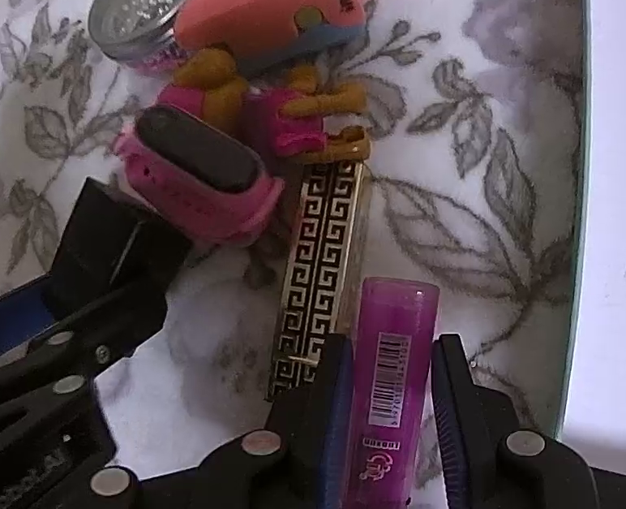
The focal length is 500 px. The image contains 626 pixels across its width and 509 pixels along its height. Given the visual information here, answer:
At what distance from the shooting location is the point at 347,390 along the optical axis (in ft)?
0.343

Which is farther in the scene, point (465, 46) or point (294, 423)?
point (465, 46)

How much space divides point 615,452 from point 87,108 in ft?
0.882

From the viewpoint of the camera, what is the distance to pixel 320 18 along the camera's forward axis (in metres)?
0.170

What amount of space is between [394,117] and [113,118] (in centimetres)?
13.6

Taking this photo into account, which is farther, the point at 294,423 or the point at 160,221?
the point at 160,221

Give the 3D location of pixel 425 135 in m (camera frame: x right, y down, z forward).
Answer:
(0.039, -0.041, 0.166)

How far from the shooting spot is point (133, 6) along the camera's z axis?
20.1 centimetres

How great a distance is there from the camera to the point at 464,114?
0.536 ft

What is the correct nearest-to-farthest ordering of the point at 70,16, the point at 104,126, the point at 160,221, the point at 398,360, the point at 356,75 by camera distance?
the point at 398,360 → the point at 160,221 → the point at 356,75 → the point at 104,126 → the point at 70,16

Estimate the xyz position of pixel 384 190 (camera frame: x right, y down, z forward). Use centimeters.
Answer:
(2.4, -2.2, 16.7)

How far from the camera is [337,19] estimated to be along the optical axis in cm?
17.0

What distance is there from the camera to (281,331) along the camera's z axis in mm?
153

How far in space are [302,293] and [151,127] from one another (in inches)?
2.73

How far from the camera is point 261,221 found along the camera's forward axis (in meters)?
0.148

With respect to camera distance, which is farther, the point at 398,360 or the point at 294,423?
the point at 398,360

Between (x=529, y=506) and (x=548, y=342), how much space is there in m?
0.084

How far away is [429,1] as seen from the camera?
0.179 metres

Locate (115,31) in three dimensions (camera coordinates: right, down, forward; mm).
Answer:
(-94, -99, 200)

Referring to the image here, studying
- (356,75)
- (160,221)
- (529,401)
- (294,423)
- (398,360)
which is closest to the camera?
(294,423)

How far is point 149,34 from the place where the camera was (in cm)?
18.5

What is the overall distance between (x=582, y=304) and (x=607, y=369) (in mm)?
22

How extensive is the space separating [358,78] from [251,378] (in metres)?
0.116
